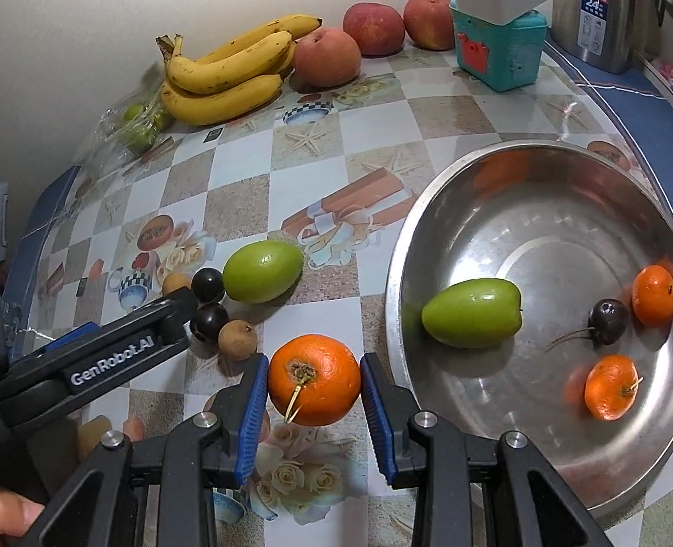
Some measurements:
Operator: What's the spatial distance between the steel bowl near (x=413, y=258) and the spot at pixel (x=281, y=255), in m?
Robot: 0.080 metres.
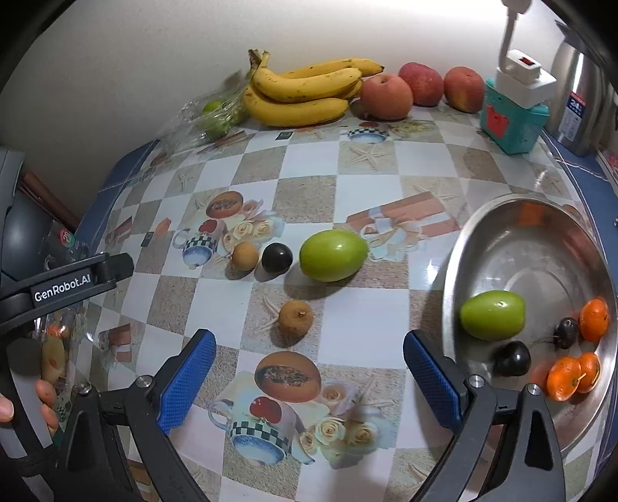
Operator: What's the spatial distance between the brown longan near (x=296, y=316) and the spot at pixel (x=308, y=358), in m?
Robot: 0.036 metres.
